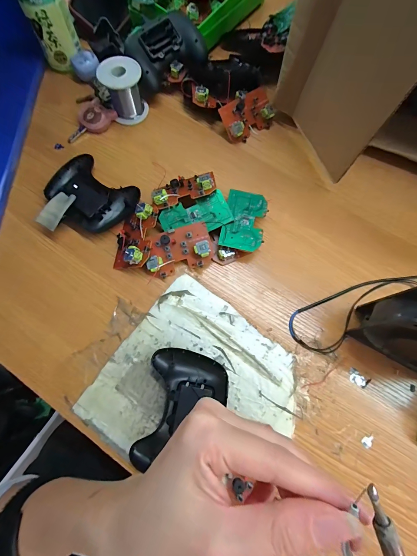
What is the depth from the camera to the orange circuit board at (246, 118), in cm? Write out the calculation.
Edge pixels: (223, 125), (272, 107)
Real size across the view ~ 8.2 cm
Size in pixels = sqrt((272 - 223)**2 + (125 - 107)**2) = 52 px
Focal length ~ 270 px
Depth = focal length * real size / size in pixels = 270 * 8.2 / 52 = 42.6 cm
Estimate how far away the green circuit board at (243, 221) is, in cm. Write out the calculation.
Edge pixels: (250, 193), (238, 250)
Real size across the view ~ 7.9 cm
Size in pixels = sqrt((250 - 238)**2 + (250 - 193)**2) = 58 px
Depth = focal length * real size / size in pixels = 270 * 7.9 / 58 = 36.8 cm
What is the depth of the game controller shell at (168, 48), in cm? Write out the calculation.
Edge pixels: (140, 86), (206, 45)
Real size across the view ~ 12.5 cm
Size in pixels = sqrt((206 - 140)**2 + (86 - 45)**2) = 78 px
Depth = focal length * real size / size in pixels = 270 * 12.5 / 78 = 43.3 cm
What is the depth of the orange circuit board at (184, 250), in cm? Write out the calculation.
Edge pixels: (144, 265), (213, 245)
Real size across the view ~ 9.3 cm
Size in pixels = sqrt((213 - 144)**2 + (265 - 245)**2) = 72 px
Depth = focal length * real size / size in pixels = 270 * 9.3 / 72 = 34.9 cm
